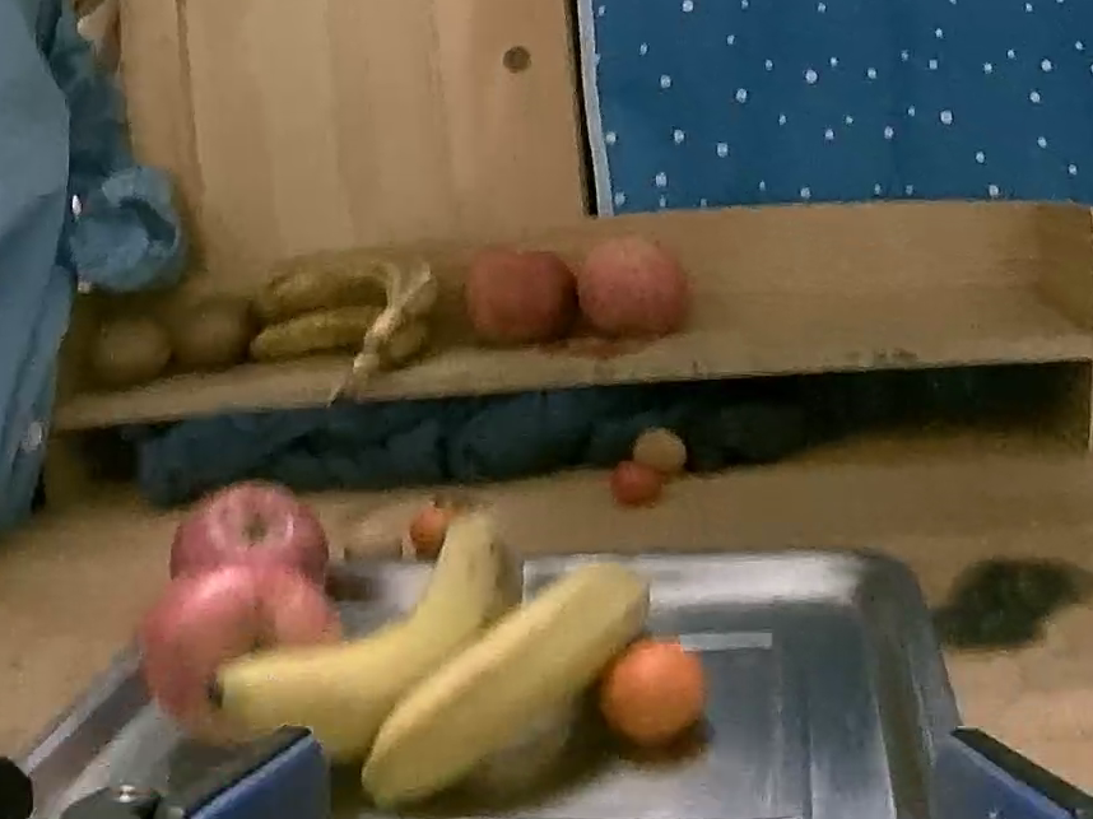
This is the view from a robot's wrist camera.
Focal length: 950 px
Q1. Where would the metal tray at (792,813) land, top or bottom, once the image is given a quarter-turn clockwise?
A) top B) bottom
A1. B

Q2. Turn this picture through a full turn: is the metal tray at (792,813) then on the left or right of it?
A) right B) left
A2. A

